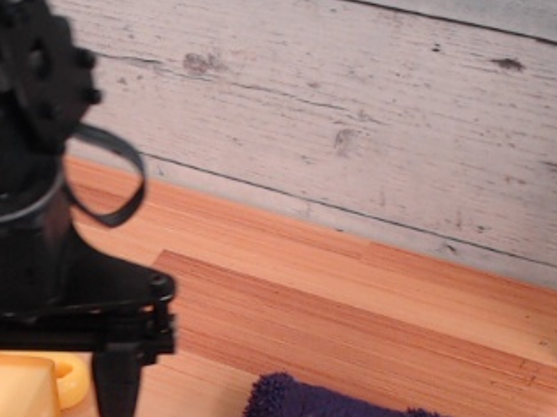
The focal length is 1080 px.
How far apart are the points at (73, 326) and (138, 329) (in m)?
0.02
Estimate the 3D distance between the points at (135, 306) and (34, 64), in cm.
9.9
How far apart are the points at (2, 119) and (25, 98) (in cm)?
1.1
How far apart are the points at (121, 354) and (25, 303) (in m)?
0.04
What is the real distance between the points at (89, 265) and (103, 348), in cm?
2.8
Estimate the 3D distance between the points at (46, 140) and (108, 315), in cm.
7.4
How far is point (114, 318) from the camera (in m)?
0.35
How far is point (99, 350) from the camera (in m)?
0.35
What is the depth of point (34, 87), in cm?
28.4
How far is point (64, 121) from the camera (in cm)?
30.5
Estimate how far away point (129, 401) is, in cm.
37.0
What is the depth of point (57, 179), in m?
0.32
